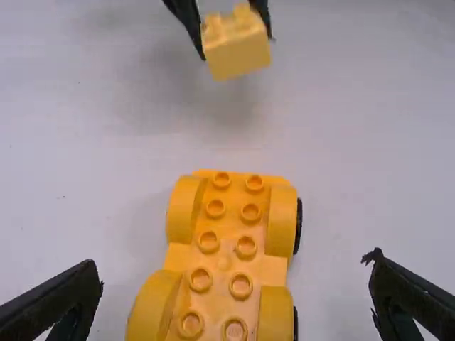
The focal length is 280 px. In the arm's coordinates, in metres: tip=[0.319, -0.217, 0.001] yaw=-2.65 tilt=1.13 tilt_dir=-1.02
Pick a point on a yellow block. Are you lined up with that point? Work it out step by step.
Yellow block: pixel (236, 47)
Spot straight below the gripper: (239, 286)
Gap right in the image ≈ 0.004 m
Gap up in the image ≈ 0.102 m
Image right, in the arm's axes = (cos(yaw), sin(yaw)) = (cos(-2.65), sin(-2.65)) = (-0.882, -0.472)
Image up, in the arm's axes = (-sin(yaw), cos(yaw)) = (0.472, -0.882)
Move = gap right × image right + gap up × image up = 0.004 × (-0.882, -0.472) + 0.102 × (0.472, -0.882) = (0.045, -0.092) m
Goal = tip + move = (0.319, -0.217) + (0.045, -0.092) = (0.364, -0.309) m
Distance to move = √(0.045² + (-0.092)²) = 0.102 m
Lined up (within 0.02 m)? 0.102 ≥ 0.02, so no
